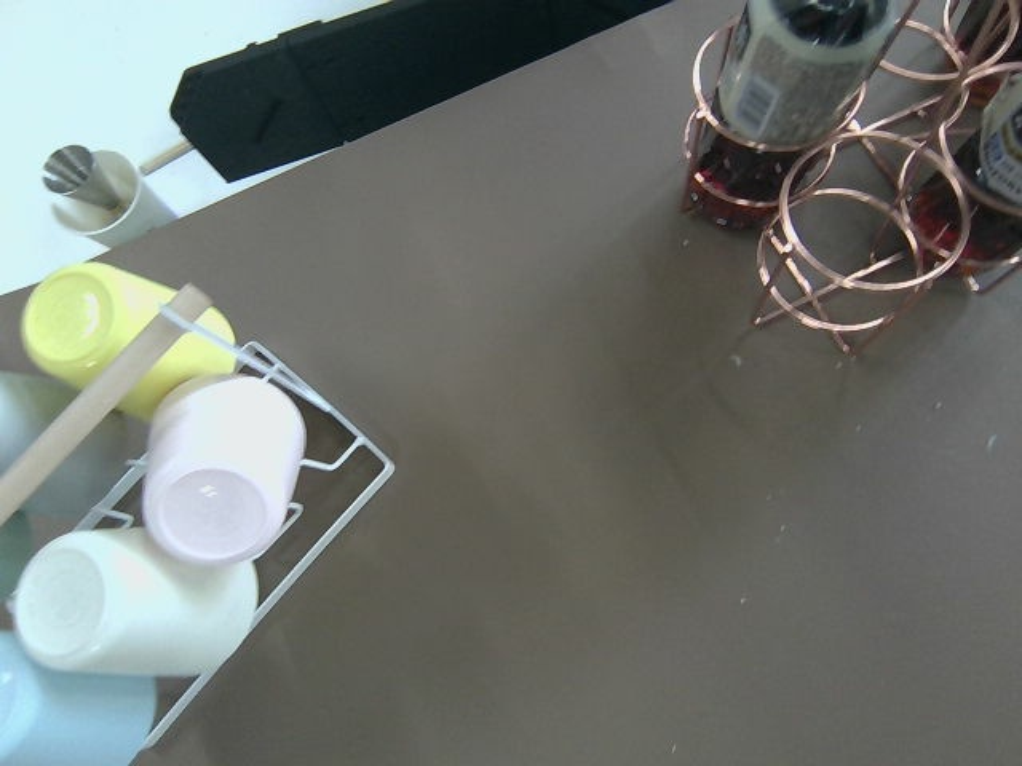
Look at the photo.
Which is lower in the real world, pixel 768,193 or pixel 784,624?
pixel 784,624
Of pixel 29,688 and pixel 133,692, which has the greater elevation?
pixel 29,688
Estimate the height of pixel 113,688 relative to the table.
roughly 113 millimeters
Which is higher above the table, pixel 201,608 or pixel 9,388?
pixel 9,388
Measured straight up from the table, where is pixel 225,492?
roughly 159 millimeters
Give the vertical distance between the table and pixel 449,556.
roughly 0 millimeters
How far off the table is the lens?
roughly 455 millimeters
